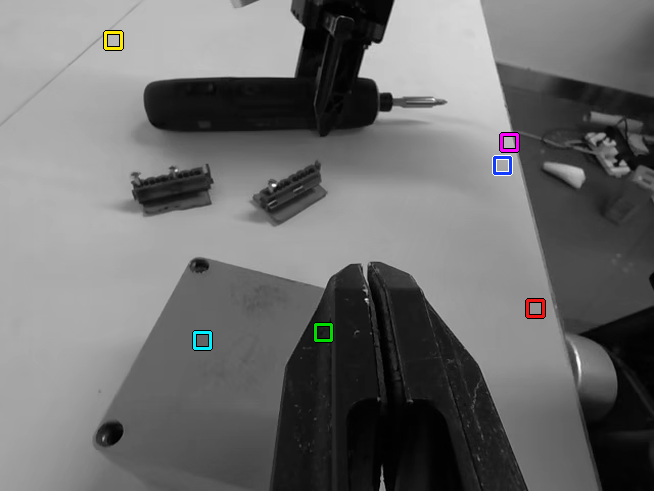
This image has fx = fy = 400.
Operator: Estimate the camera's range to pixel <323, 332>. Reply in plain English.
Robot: Somewhere near 69 millimeters.
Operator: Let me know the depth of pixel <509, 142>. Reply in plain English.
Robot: That's 348 millimeters.
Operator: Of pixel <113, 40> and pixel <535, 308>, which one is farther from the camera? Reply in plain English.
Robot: Pixel <113, 40>.
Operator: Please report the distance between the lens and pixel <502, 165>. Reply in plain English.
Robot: 326 millimeters or so.
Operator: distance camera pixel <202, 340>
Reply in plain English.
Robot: About 142 millimeters.
